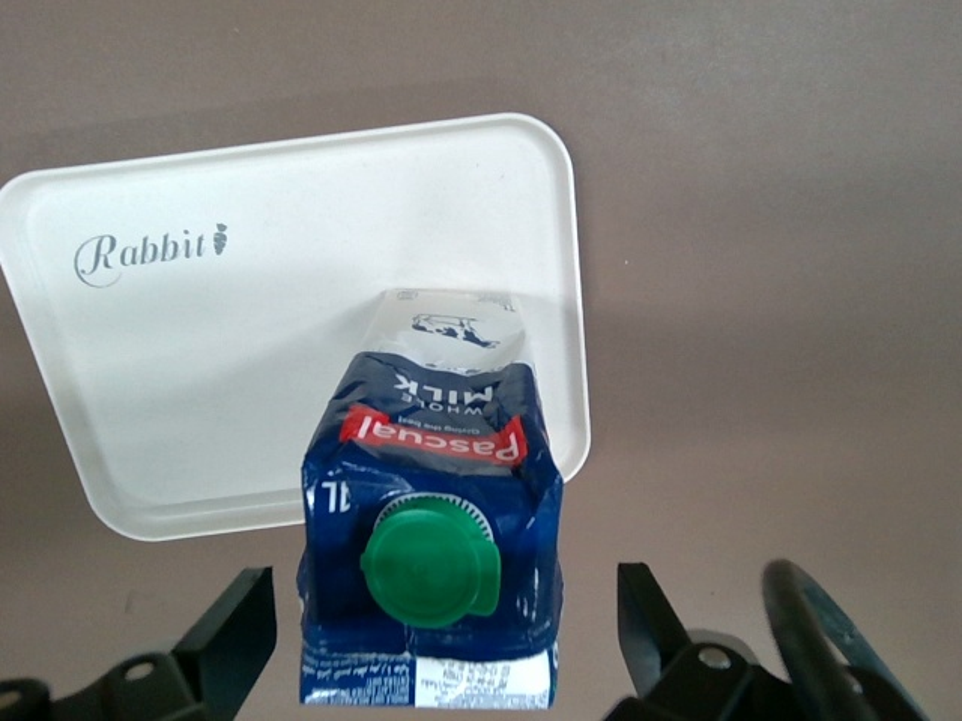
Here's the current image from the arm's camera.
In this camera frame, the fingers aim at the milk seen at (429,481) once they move up.
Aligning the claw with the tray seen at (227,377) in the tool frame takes 13.6 cm left and 3.1 cm up.
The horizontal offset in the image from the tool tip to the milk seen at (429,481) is 0.4 cm left.
